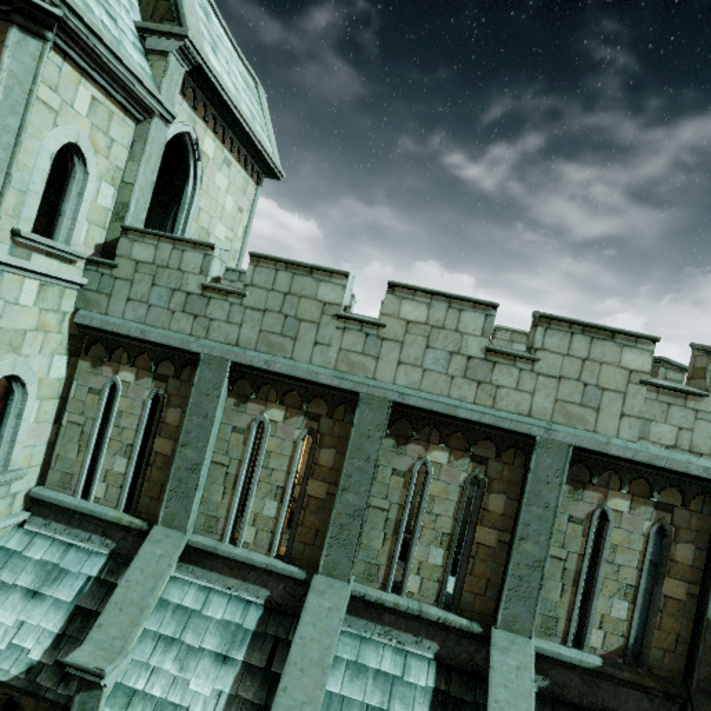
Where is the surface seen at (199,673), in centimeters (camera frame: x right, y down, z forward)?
(-259, 529, 764)

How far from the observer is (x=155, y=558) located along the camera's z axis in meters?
8.22

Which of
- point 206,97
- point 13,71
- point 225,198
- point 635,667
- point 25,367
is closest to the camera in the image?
point 13,71

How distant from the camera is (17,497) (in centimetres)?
899

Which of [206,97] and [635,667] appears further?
[206,97]

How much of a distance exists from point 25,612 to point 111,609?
1830 mm

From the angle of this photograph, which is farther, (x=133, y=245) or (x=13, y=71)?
(x=133, y=245)

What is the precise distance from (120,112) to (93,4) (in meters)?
1.77

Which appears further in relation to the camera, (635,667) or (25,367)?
(25,367)

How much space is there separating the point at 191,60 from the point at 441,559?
462 inches

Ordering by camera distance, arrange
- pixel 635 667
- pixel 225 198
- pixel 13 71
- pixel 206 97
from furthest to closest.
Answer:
1. pixel 225 198
2. pixel 206 97
3. pixel 635 667
4. pixel 13 71

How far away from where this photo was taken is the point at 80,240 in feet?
29.2

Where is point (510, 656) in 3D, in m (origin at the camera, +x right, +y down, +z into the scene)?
(2.57, 4.96, 7.40)

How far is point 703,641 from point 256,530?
7.79 m

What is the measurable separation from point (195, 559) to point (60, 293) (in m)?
5.79

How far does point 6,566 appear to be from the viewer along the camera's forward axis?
8608mm

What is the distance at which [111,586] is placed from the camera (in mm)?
8452

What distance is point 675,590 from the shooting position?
296 inches

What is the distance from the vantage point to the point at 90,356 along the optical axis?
926 cm

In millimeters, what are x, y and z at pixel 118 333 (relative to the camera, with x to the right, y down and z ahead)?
(-4734, -456, 8962)

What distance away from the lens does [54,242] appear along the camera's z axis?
8114mm

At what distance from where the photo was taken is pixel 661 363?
1008 cm

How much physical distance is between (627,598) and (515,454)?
3.00 m
